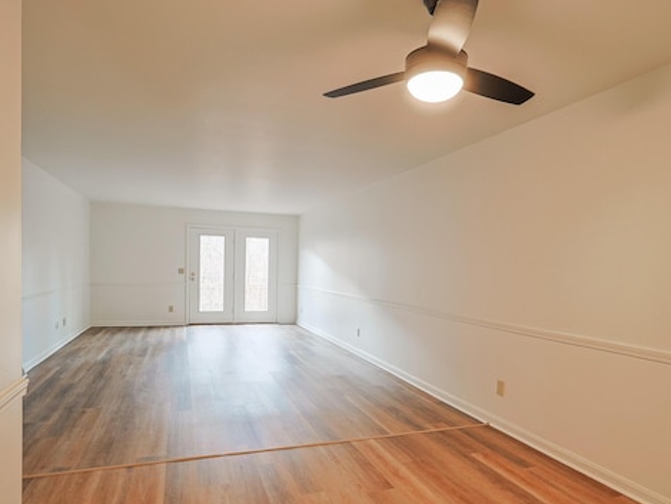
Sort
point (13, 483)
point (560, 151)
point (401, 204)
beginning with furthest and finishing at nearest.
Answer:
point (401, 204) → point (560, 151) → point (13, 483)

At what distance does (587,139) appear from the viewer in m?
2.57

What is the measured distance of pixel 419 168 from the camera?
428cm

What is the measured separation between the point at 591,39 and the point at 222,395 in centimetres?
368

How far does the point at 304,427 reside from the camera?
306 cm

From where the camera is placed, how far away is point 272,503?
6.84 ft

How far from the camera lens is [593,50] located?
203cm

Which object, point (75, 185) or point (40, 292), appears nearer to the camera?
point (40, 292)

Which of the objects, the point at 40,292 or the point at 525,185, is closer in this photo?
the point at 525,185

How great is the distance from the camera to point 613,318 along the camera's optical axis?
93.3 inches

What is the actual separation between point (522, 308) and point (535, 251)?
1.41 ft

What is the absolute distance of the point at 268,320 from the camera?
8361 millimetres

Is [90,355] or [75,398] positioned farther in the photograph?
[90,355]

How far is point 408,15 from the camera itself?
5.82 ft

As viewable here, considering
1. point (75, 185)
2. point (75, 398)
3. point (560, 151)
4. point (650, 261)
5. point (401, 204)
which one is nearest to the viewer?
point (650, 261)

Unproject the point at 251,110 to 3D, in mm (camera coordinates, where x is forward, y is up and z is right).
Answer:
(2896, 980, -587)

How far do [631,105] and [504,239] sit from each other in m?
1.18

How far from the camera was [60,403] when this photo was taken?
3461mm

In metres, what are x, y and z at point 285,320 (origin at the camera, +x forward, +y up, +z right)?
(8.44, -1.41, -1.03)

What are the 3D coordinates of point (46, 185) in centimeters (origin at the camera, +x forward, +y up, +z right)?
(501, 80, -349)

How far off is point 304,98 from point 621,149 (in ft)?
6.29

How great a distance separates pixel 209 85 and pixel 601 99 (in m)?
2.36

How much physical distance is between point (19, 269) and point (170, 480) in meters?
1.51
